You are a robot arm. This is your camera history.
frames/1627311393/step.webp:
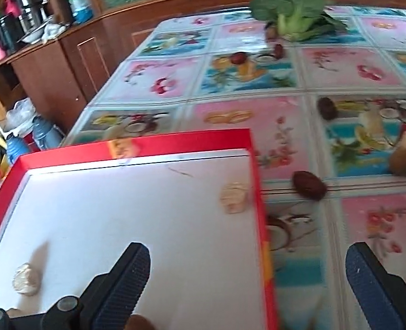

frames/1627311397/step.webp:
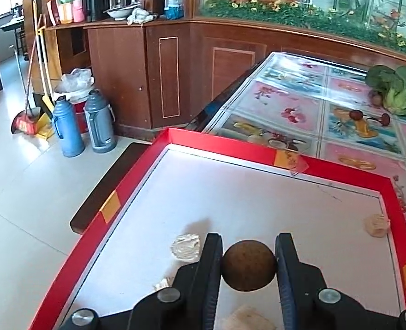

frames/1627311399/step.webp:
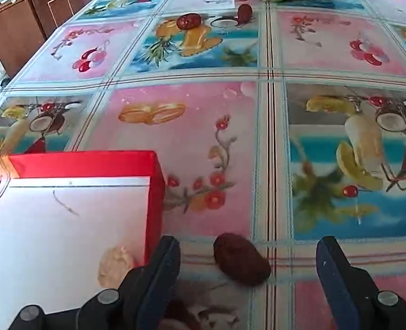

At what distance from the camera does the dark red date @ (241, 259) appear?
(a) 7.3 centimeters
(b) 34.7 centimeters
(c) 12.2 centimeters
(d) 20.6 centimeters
(c) 12.2 centimeters
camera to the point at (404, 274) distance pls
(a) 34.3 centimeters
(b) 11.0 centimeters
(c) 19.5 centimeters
(b) 11.0 centimeters
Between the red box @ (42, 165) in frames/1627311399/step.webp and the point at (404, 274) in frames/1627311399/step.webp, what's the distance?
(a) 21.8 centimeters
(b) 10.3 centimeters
(a) 21.8 centimeters
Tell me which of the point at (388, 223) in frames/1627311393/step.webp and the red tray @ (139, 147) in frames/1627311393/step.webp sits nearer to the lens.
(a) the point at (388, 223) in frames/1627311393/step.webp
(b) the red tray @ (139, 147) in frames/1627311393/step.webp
(a) the point at (388, 223) in frames/1627311393/step.webp
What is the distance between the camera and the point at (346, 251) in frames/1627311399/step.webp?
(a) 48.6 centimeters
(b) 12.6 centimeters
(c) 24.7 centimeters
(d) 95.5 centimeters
(b) 12.6 centimeters
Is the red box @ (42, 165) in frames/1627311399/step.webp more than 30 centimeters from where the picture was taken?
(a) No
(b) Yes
(a) No
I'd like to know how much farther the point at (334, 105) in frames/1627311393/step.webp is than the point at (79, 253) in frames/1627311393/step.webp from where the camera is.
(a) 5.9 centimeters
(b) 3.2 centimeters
(a) 5.9 centimeters
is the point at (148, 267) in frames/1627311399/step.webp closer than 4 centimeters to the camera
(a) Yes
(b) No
(b) No
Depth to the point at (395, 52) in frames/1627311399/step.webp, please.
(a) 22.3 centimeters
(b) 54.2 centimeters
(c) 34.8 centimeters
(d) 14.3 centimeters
(a) 22.3 centimeters
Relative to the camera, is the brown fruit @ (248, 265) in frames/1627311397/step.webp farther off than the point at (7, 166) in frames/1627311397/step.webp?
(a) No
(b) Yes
(a) No
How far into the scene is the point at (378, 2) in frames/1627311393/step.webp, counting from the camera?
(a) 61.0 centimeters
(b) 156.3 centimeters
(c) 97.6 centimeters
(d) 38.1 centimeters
(c) 97.6 centimeters
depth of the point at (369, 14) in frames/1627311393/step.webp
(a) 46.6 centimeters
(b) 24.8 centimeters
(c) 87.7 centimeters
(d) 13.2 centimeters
(a) 46.6 centimeters
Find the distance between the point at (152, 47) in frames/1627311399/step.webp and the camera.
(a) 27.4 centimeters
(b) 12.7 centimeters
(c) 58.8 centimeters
(a) 27.4 centimeters
